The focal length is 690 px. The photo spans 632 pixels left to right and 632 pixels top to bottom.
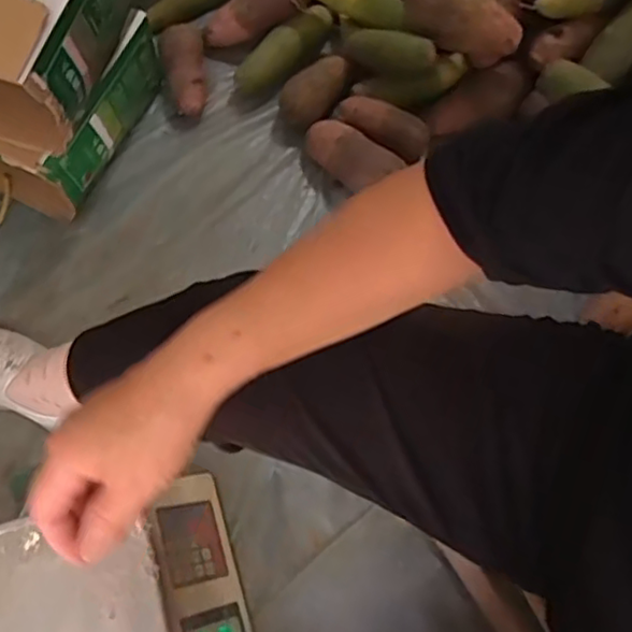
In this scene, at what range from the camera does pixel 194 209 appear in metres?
1.006

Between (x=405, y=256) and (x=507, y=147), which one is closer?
(x=507, y=147)

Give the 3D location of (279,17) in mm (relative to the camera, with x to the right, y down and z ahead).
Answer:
(-55, -439, 983)

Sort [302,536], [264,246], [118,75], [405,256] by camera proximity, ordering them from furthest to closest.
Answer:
[264,246] → [118,75] → [302,536] → [405,256]

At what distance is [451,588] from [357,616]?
0.106 meters

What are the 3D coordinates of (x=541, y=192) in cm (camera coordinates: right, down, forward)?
(10.2, -5.7, 31.9)

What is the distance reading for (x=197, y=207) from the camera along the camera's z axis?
1009mm

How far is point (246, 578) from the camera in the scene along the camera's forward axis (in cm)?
73.7

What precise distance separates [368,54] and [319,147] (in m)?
0.150

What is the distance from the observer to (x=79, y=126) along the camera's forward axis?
0.800 meters

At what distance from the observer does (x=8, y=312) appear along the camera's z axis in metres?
0.830

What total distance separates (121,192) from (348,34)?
39.3 cm

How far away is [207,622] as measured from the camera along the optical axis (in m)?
0.684

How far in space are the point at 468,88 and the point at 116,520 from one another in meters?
0.781

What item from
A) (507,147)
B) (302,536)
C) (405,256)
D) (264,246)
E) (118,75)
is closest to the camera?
(507,147)

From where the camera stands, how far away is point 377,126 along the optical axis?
89.9 cm

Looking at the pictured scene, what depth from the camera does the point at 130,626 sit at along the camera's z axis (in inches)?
24.85

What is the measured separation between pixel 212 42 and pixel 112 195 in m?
0.280

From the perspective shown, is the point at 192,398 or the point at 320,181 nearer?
the point at 192,398

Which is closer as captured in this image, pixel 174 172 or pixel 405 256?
pixel 405 256

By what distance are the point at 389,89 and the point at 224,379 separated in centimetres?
71.3

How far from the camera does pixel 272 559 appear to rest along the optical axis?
75.1 centimetres

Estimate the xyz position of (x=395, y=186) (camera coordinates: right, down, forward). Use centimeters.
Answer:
(4.0, -6.8, 35.9)
